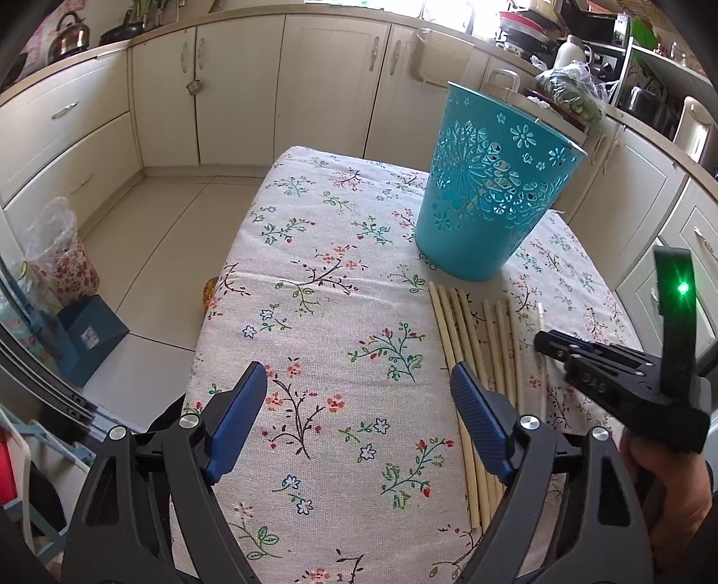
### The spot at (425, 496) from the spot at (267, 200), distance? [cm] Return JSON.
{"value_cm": 29.1}

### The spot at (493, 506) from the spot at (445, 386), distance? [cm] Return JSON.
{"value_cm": 9.1}

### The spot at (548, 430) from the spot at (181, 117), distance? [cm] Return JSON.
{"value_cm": 136.9}

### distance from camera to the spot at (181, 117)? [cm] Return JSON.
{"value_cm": 82.7}

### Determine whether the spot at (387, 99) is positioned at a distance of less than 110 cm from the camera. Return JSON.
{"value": true}

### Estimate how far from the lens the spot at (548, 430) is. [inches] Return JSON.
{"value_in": 2.5}

